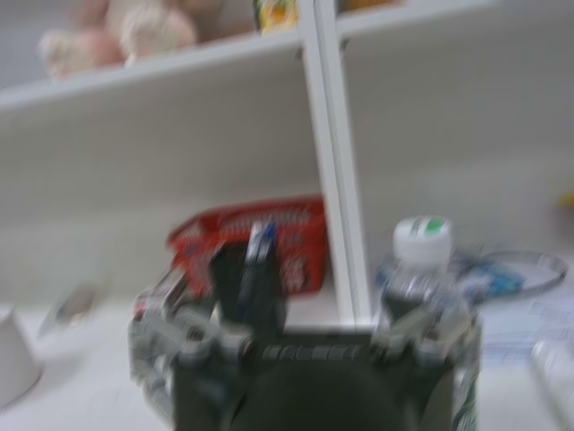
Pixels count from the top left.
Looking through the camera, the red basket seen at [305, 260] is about 503 mm away.
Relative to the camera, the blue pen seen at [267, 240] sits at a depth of 395 mm.
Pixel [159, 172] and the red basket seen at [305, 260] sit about 351 mm from each other.
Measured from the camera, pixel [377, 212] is 637 mm away.
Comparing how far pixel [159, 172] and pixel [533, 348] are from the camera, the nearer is pixel [533, 348].
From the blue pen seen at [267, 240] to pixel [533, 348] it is 279 mm.
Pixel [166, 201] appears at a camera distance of 688 mm.
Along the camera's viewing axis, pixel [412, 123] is 587 mm out.
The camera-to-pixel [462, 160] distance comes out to 593 mm.
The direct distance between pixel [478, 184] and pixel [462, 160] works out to 52 mm.
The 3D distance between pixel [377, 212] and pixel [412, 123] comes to 163 mm.
